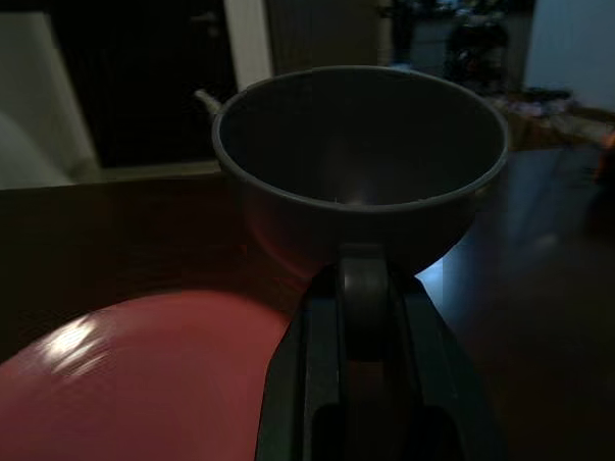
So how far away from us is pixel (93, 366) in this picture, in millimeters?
249 mm
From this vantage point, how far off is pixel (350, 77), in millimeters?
164 mm
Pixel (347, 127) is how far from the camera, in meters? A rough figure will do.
0.17 m
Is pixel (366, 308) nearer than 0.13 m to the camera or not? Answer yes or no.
yes
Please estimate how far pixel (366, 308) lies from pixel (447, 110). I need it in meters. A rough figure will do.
0.09 m
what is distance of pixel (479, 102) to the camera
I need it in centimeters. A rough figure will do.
13 cm
